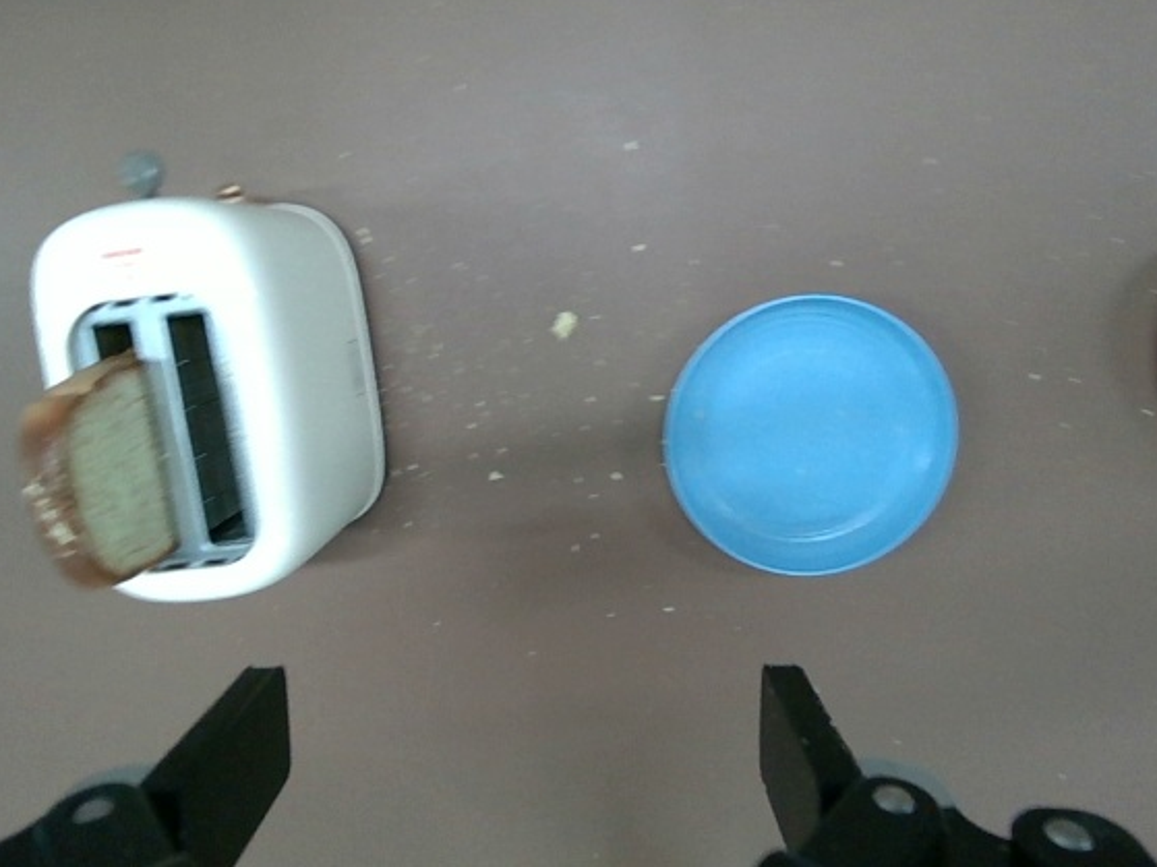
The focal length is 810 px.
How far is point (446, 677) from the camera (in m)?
0.61
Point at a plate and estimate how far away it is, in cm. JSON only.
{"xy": [812, 412], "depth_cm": 56.8}
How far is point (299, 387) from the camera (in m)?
0.45
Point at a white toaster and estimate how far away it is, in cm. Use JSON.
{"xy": [236, 299], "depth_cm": 41.7}
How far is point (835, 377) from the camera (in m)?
0.56
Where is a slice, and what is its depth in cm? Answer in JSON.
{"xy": [90, 447], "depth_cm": 37.9}
